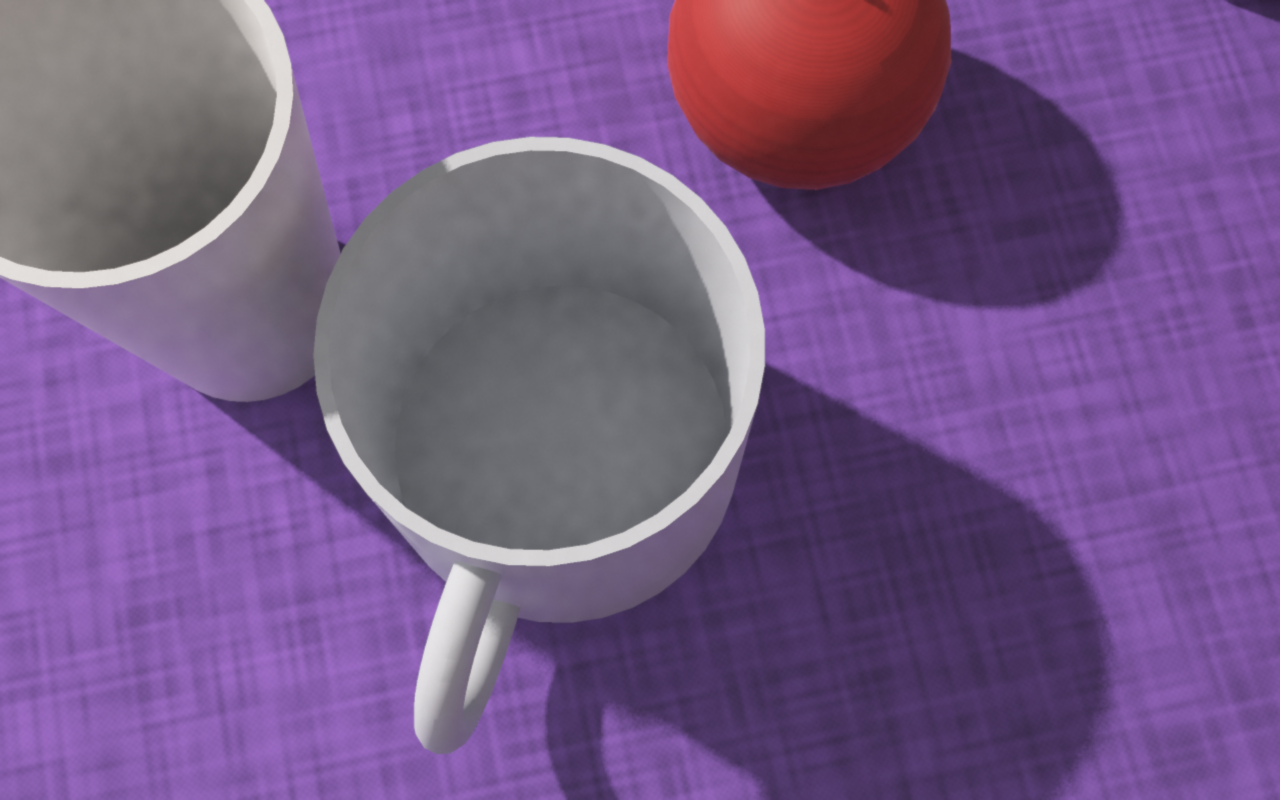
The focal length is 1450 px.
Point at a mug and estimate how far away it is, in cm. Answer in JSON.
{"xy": [539, 391], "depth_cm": 37.1}
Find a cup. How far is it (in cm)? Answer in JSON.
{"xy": [153, 171], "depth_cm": 35.2}
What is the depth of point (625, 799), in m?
0.347
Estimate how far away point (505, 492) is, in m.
0.364
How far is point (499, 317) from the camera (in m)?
0.377
